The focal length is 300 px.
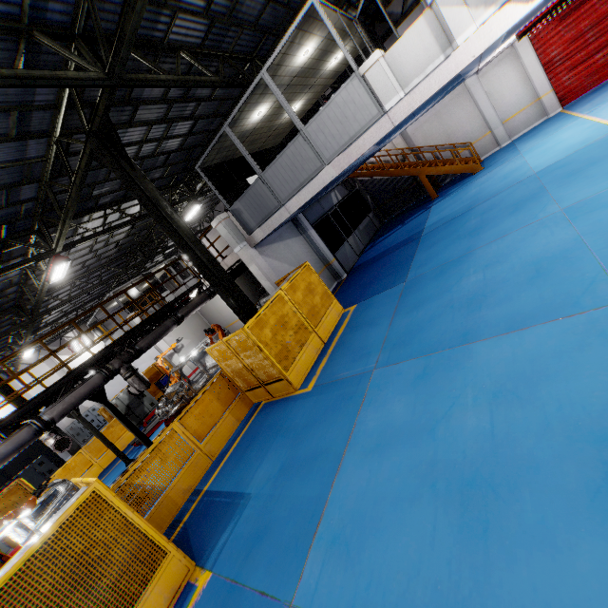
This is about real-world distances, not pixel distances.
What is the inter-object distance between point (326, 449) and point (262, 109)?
1054 cm

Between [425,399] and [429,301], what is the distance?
3.21 metres

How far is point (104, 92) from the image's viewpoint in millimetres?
6605

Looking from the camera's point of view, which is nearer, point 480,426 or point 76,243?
point 480,426

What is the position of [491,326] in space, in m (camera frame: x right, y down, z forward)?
(3.24, 0.39, 5.25)

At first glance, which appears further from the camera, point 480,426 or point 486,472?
point 480,426

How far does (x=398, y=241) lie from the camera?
1406 cm

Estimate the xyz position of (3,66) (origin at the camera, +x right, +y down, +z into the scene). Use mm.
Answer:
(-5799, -4590, 5863)

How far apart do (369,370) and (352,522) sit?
313cm

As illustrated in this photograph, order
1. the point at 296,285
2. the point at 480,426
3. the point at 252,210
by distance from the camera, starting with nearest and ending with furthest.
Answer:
the point at 480,426
the point at 296,285
the point at 252,210

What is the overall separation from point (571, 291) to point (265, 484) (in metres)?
6.15

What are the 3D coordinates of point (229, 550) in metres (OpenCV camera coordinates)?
(-1.21, 4.00, 4.93)

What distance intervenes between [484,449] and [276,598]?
3113 millimetres

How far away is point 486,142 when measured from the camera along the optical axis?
16328 mm

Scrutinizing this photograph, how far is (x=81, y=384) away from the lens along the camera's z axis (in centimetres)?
912

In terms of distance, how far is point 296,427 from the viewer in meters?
6.67

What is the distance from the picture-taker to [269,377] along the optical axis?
27.3ft

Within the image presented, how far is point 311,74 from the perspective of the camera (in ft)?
34.5

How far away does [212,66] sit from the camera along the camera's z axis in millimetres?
10109

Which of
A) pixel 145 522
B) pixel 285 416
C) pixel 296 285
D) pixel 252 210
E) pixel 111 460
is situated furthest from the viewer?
pixel 111 460

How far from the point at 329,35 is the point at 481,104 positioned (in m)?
10.8

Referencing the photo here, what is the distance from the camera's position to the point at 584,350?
379 centimetres

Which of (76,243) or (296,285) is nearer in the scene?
(296,285)
